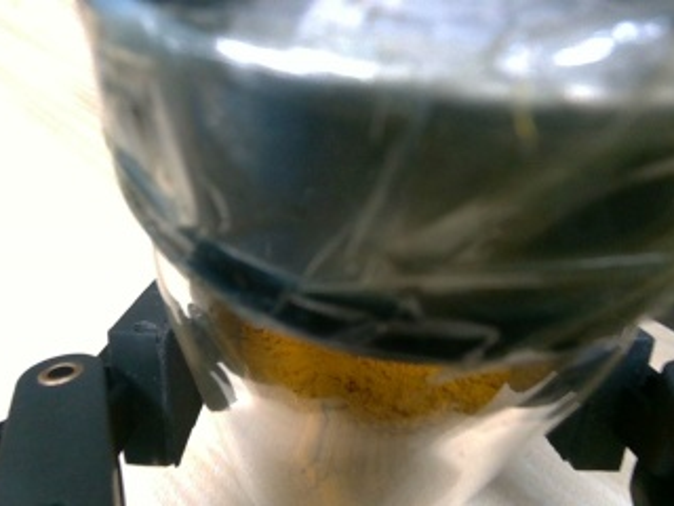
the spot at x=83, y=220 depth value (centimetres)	18.9
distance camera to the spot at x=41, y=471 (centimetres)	4.7
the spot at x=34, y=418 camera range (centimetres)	5.4
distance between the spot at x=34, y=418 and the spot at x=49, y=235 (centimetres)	15.5
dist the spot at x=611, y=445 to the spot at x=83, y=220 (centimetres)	19.5
